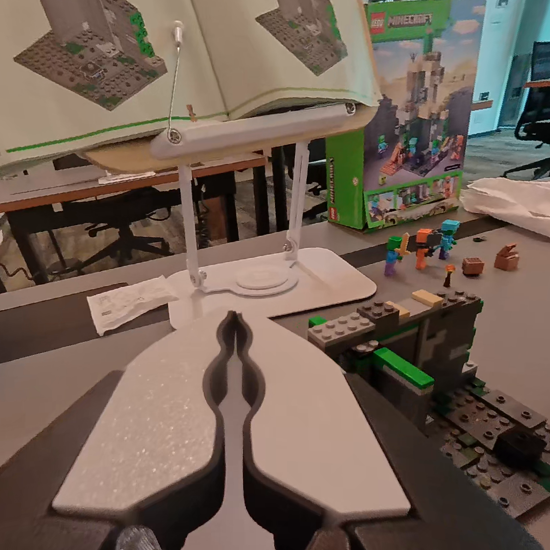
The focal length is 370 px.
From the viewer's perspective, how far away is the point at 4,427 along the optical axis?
0.25 metres

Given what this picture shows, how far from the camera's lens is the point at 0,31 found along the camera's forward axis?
272 millimetres

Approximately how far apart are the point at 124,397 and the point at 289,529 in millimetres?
46

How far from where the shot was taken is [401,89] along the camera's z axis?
562 mm

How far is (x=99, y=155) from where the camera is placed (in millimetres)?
298

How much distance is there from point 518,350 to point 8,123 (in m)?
0.42

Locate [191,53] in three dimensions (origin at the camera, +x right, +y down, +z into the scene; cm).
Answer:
(-7.3, -17.5, 34.1)

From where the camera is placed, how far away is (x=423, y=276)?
446 millimetres

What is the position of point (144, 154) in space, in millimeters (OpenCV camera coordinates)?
(-109, -91, 315)

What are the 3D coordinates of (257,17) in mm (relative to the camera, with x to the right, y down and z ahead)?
(-19, -205, 354)

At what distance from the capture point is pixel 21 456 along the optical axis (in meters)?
0.06

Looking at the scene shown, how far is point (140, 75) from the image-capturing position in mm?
313

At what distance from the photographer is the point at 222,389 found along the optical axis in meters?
0.10

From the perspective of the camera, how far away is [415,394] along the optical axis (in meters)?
0.17
